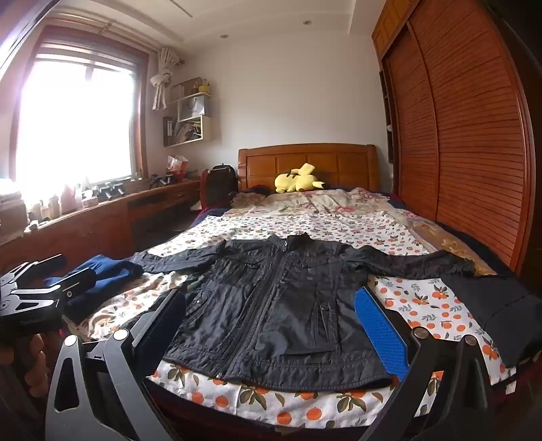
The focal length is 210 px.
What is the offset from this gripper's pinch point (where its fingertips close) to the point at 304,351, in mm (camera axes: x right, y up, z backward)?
(54, -167, -175)

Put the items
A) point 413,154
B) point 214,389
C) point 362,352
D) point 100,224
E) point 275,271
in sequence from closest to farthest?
point 214,389 < point 362,352 < point 275,271 < point 100,224 < point 413,154

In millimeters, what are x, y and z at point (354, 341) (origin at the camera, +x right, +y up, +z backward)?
(146, -194, -306)

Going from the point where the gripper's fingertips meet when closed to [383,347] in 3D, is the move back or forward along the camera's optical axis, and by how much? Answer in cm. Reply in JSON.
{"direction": "back", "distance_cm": 5.6}

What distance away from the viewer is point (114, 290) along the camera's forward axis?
0.507 metres

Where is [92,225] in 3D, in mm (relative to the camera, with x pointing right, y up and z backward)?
(-1129, 34, -952)

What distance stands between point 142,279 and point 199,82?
8.002 ft

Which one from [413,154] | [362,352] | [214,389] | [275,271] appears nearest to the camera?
[214,389]

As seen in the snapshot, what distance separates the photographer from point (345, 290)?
49.7 cm

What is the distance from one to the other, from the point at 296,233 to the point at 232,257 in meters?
0.391

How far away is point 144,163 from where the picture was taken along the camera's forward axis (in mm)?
1851

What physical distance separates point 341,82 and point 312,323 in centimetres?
242.6

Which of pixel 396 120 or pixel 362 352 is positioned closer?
pixel 362 352

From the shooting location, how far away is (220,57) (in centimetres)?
192.7

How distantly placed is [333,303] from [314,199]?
53.30 inches

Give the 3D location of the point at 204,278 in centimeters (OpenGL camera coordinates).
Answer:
(-21.0, -15.1, -61.6)

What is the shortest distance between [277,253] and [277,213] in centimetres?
69.3

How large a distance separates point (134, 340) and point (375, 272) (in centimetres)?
63.0

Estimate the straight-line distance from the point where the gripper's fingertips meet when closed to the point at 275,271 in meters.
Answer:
0.533

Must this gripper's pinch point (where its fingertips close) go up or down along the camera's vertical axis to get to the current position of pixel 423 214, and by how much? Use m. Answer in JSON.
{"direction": "up", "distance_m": 0.146}

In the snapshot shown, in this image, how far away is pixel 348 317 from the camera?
1.266ft

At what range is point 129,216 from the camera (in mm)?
1295

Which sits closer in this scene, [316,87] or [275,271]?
[275,271]

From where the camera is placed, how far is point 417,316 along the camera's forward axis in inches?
14.11

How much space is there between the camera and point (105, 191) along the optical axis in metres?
1.202

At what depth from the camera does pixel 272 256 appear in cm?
75.3

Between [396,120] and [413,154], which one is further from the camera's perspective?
[396,120]
